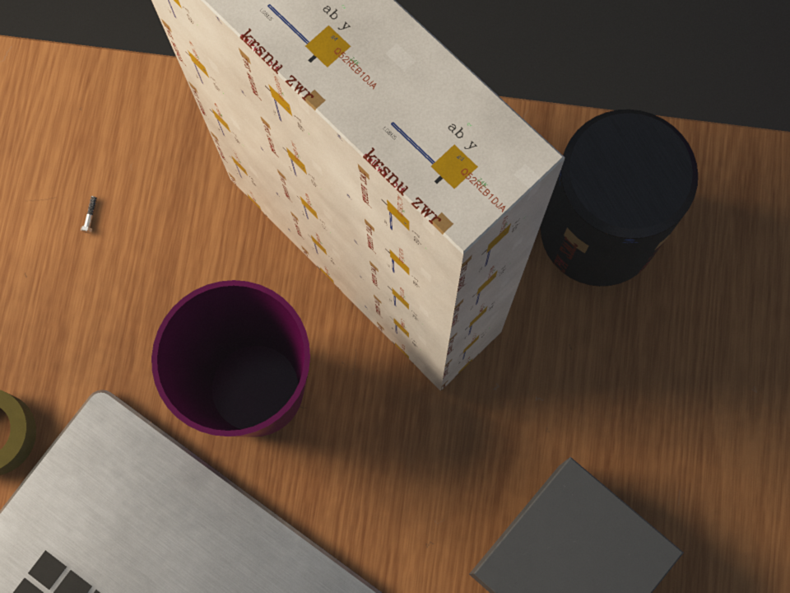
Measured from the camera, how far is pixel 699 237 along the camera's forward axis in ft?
2.37

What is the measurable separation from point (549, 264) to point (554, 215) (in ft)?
0.21

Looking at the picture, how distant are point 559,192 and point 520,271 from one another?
0.09 meters

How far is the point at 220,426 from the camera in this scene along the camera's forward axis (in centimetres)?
64.7

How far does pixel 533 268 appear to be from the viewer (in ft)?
2.36

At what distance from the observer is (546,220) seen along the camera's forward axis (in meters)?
0.69

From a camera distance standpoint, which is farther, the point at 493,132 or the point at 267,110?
the point at 267,110

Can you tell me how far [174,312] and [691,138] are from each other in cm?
35.2

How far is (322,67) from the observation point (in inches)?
16.82

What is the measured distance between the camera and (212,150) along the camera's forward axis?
2.427ft

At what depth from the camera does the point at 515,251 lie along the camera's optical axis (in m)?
0.50

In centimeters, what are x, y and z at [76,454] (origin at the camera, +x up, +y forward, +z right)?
(-9.4, 68.1, -18.9)

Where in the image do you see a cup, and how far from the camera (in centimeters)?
(232, 360), 70.2 centimeters

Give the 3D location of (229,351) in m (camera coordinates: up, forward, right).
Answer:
(-0.033, 0.698, -0.101)

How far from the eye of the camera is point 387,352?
2.316 feet

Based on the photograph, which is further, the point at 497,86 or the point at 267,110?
the point at 497,86

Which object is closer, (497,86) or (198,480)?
(198,480)

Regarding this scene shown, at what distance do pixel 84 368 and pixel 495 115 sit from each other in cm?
38.1
